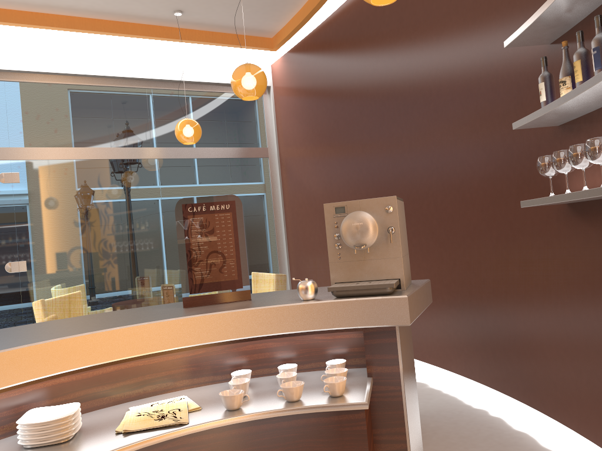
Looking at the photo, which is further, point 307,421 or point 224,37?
point 224,37

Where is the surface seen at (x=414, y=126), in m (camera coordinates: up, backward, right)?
(0.87, -4.58, 0.99)

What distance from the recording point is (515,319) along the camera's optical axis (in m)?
3.45

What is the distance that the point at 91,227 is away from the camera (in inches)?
244

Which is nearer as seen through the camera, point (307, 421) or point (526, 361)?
point (307, 421)

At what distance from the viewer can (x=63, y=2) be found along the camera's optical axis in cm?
543

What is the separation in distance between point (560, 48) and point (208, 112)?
5011 millimetres

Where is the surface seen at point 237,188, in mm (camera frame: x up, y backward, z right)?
(508, -7089, -867)

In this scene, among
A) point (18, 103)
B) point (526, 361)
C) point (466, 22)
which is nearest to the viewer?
point (526, 361)

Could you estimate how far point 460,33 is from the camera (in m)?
3.82

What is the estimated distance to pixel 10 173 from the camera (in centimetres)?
583

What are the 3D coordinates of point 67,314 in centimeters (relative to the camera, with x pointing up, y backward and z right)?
(-84, -491, -220)

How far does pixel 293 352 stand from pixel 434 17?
325 cm

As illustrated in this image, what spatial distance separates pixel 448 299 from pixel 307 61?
141 inches

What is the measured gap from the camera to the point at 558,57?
9.02 ft

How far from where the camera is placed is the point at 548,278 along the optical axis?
9.98ft

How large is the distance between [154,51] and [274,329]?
5.74 meters

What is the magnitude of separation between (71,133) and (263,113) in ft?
8.29

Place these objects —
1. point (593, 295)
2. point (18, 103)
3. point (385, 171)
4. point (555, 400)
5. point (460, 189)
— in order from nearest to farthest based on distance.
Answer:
point (593, 295)
point (555, 400)
point (460, 189)
point (385, 171)
point (18, 103)

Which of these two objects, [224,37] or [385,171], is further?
[224,37]

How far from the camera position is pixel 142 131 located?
21.5 ft

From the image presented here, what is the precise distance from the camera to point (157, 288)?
6.50 metres

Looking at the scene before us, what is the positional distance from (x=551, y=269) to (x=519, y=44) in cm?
127
